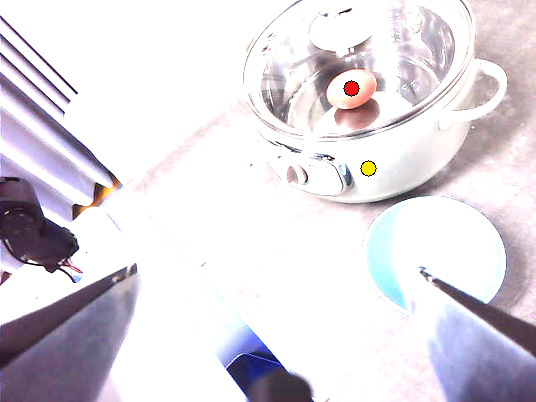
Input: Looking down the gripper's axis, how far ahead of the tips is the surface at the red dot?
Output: 12.8 inches
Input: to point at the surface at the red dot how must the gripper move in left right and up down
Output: right: 3.4 inches, up: 1.4 inches
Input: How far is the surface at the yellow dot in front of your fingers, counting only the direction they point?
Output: 9.3 inches
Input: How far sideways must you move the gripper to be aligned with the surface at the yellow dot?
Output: right: 3.6 inches
